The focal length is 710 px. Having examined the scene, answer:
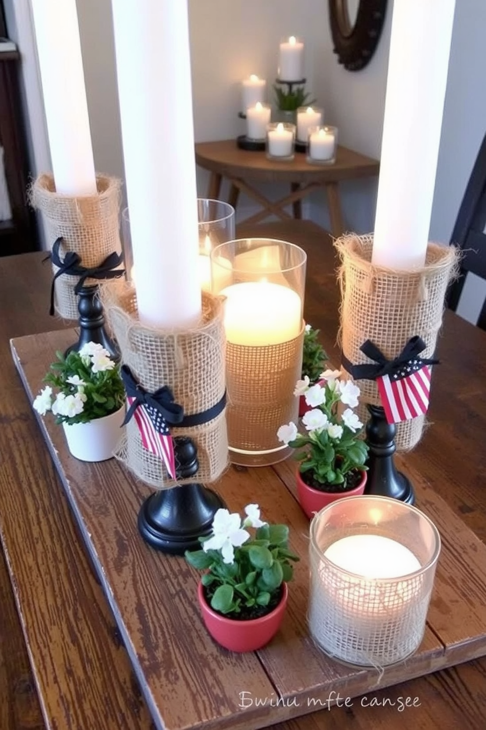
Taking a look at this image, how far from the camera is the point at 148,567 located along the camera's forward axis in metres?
0.64

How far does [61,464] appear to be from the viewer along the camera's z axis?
783mm

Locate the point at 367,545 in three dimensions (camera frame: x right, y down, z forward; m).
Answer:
(0.10, 0.15, 0.59)

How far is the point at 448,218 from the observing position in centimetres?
215

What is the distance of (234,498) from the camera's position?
0.73 m

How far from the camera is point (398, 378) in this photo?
0.63 metres

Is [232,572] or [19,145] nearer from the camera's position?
[232,572]

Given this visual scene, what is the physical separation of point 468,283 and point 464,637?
5.51 feet

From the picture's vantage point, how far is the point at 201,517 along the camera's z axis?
2.17 ft

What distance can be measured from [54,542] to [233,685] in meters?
0.26

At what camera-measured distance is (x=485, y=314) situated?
48.0 inches

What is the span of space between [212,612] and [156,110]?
0.37m

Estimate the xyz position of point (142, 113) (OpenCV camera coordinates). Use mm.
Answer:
(-69, -173, 492)

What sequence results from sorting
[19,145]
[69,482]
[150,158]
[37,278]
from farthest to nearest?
[19,145] → [37,278] → [69,482] → [150,158]

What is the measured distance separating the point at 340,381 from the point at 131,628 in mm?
295

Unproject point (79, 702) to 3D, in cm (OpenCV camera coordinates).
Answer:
(-12, 26, 54)

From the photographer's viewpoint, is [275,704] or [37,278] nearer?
[275,704]

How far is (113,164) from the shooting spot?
8.87 feet

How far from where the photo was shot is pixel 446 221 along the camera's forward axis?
7.09ft

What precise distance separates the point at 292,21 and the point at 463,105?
1018mm

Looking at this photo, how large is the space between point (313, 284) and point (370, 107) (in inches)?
57.1

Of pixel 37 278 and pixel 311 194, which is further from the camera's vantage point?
pixel 311 194

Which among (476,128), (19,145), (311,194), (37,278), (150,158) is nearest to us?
(150,158)
